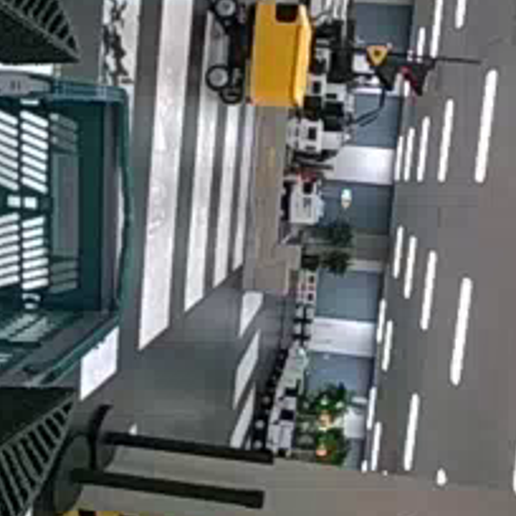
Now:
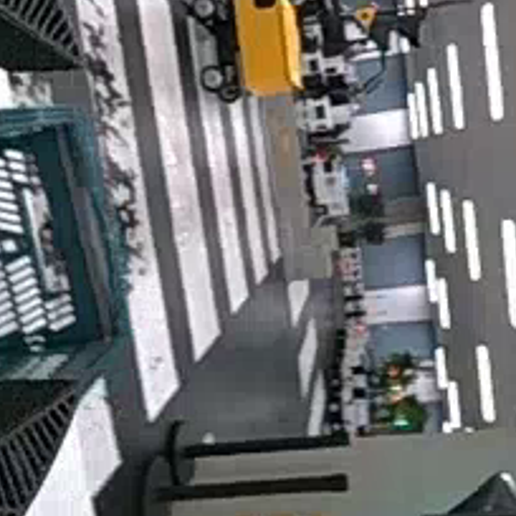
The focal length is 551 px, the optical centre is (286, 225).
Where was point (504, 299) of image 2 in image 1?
[447, 354]
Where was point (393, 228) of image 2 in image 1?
[356, 262]
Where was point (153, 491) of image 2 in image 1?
[67, 471]
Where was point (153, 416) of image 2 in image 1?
[84, 394]
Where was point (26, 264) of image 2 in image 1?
[41, 223]
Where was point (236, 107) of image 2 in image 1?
[233, 110]
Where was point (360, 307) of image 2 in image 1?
[306, 331]
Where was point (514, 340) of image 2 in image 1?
[448, 395]
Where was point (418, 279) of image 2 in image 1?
[369, 316]
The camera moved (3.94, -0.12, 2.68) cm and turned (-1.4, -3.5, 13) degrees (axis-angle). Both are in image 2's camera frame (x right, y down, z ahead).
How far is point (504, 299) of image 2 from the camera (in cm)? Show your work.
Match in image 1: (447, 354)
Lens distortion: small
Corrected for the turn = (447, 354) rotated by (1.4, 3.5, -13) degrees = (507, 299)
Shift in x = 507 - 504 = 3 px, too small to triangulate
Depth: about 684.1 cm
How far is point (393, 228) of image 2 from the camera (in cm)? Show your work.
Match in image 1: (356, 262)
Lens distortion: small
Corrected for the turn = (356, 262) rotated by (1.4, 3.5, -13) degrees = (395, 228)
Shift in x = 395 - 393 = 2 px, too small to triangulate
Depth: about 1407.3 cm
